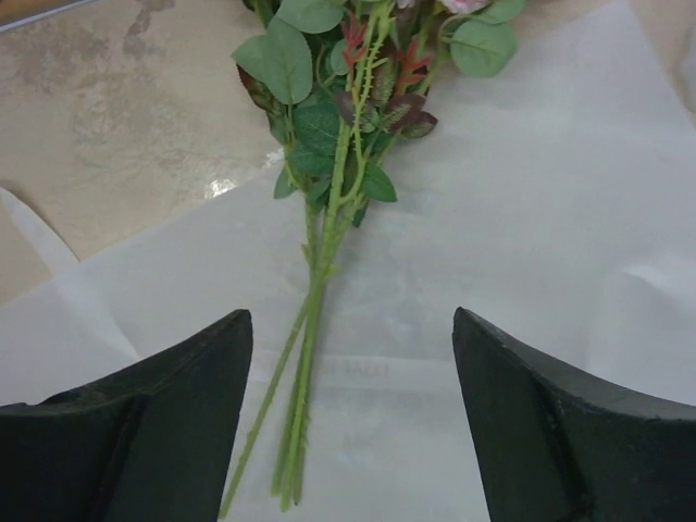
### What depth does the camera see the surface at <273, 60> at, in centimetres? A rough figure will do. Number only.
27

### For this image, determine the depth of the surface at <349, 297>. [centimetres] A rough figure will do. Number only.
30

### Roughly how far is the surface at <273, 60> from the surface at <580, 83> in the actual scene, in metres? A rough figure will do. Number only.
0.20

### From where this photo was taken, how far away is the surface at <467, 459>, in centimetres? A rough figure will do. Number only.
30

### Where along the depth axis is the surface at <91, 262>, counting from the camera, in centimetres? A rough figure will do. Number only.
33

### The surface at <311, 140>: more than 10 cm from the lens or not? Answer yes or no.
yes

